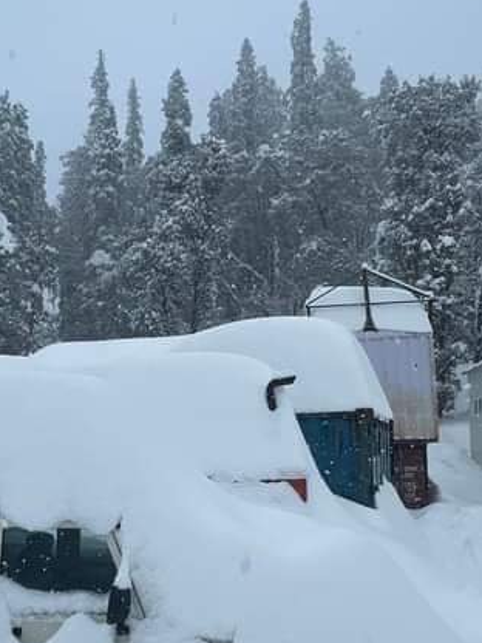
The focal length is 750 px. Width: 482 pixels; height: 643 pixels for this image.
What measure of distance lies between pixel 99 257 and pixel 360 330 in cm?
2009

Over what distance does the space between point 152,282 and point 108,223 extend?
690 cm

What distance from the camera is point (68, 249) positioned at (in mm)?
42996

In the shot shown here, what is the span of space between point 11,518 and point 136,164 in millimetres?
50414

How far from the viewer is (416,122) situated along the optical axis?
34.7 m

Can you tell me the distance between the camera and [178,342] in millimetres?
13172

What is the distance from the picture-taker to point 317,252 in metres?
39.5

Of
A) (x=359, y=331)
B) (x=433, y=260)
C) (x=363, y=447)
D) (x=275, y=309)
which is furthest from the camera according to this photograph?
(x=275, y=309)

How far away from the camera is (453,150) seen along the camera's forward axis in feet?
113

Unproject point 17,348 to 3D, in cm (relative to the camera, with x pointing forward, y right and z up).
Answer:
(3068, -916, -113)

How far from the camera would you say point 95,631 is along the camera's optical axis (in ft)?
12.4

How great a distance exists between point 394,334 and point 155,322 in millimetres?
15806

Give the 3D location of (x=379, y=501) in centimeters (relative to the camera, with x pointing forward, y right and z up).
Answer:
(1191, 224, -291)

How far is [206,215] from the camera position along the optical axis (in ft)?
115

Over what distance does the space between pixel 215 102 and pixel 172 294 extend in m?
27.4

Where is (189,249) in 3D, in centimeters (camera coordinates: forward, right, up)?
(3456, -236, 322)

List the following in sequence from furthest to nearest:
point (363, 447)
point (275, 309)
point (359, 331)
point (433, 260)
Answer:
point (275, 309)
point (433, 260)
point (359, 331)
point (363, 447)

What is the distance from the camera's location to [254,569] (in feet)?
13.3

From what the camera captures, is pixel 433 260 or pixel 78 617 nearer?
pixel 78 617

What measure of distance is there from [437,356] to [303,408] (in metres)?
22.1

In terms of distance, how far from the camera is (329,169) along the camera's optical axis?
40.6 meters

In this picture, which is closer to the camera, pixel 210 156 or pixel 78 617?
pixel 78 617

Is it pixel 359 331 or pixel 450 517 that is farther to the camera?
pixel 359 331
